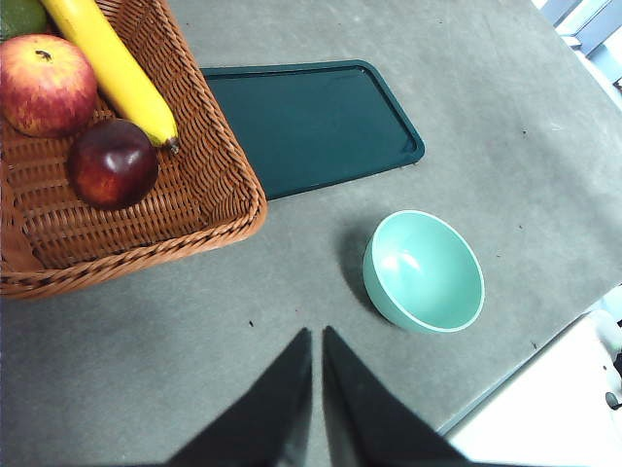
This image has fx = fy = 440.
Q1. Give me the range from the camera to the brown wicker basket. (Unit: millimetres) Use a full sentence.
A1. The brown wicker basket sits 380 millimetres from the camera.

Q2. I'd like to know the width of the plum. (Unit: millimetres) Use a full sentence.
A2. The plum is roughly 66 millimetres across.

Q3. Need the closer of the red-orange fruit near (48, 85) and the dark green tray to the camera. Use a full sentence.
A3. Looking at the red-orange fruit near (48, 85) and the dark green tray, what sits nearer the lens is the red-orange fruit.

